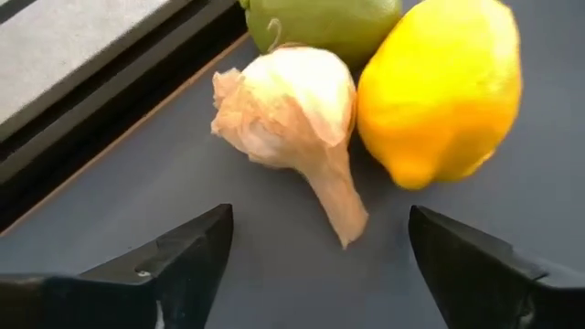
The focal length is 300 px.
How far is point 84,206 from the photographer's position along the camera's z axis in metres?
0.114

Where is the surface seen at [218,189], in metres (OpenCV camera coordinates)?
(-0.030, 0.008, 0.117)

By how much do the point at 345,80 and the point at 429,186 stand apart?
5.9 cm

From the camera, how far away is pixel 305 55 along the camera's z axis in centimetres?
8.8

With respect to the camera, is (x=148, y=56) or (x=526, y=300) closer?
(x=526, y=300)

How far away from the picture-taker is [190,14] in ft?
0.375

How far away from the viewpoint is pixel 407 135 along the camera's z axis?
0.281 feet

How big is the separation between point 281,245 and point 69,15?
0.130 meters

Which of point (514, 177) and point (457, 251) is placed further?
point (514, 177)

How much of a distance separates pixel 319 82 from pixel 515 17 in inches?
4.76

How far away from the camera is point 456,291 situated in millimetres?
79

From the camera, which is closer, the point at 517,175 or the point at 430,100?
the point at 430,100

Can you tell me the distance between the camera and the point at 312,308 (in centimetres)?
10.6

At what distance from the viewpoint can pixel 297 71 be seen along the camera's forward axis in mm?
84

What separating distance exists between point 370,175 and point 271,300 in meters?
0.061

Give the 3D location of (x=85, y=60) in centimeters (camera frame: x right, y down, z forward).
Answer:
(-7.9, -4.1, 11.1)

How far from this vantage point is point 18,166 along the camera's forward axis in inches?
4.01

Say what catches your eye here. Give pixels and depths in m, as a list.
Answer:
- yellow lemon-like fruit [441, 87]: 0.080 m
- green roundish fruit [322, 23]: 0.098 m
- table rail [101, 120]: 0.111 m
- papery whitish garlic bulb [291, 113]: 0.084 m
